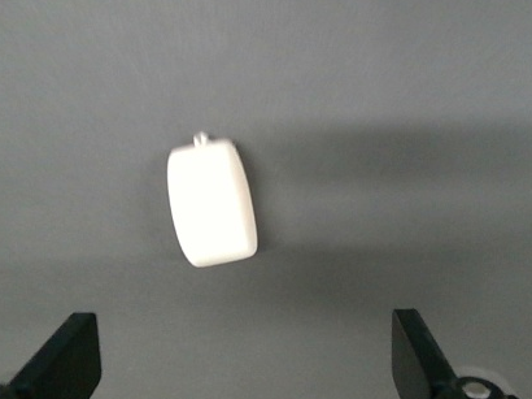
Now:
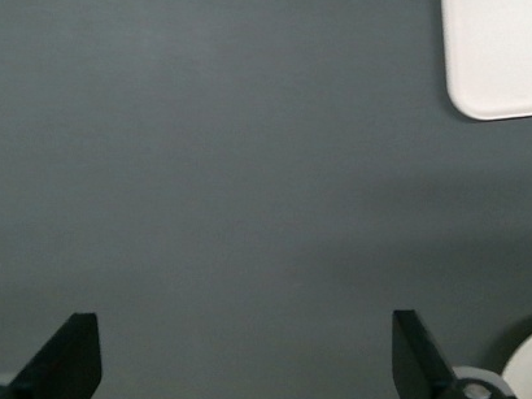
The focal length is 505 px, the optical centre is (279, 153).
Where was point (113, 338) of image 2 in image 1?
out of view
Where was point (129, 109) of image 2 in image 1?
[308, 182]
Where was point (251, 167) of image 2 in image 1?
[507, 292]
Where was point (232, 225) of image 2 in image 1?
hidden
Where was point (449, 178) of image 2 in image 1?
out of view
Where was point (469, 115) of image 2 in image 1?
out of view
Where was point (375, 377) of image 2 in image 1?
out of view
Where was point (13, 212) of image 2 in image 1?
hidden
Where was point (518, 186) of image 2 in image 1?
out of view
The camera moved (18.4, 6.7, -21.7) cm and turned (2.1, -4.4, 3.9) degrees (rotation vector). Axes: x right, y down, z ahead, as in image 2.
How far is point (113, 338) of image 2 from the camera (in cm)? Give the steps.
Match in image 1: out of view, so can't triangulate
Depth ~ 52.4 cm
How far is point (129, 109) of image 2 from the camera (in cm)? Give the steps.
Match in image 1: (308, 182)
Lens distortion: small
With the camera's turn undone = (308, 182) rotated by (-2.1, 4.4, -3.9) degrees = (350, 198)
Parallax in x = 350 - 129 = 221 px
Pixels from centre = 350 - 279 = 71 px
Depth = (focal length * move right - pixels from centre * move ahead) / parallax = (505 * 18.4 - 71 * (-21.7)) / 221 = (9292 - (-1540.7)) / 221 = 10832.7 / 221 = 49.0 cm
